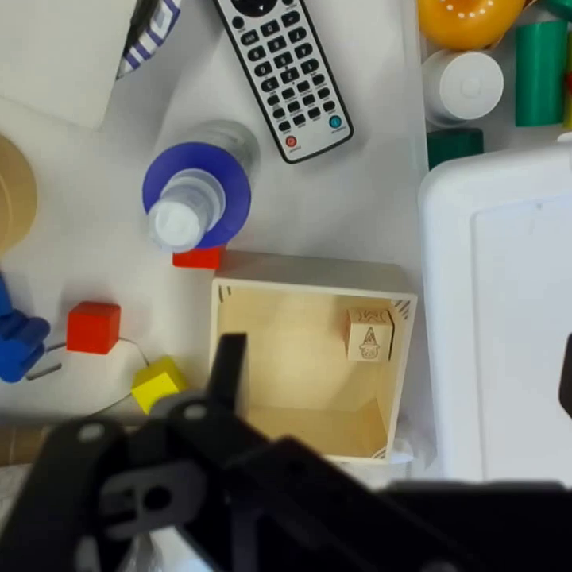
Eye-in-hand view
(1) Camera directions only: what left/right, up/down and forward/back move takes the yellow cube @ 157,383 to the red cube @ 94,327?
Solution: 4.0 cm to the left / 4.2 cm up / 1.9 cm back.
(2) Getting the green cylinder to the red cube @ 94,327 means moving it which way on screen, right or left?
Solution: Left.
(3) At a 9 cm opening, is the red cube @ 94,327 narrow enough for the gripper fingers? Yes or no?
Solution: Yes.
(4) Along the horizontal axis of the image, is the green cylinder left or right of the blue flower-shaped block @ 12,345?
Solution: Right.
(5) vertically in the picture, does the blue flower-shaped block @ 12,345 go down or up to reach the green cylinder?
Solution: Up.
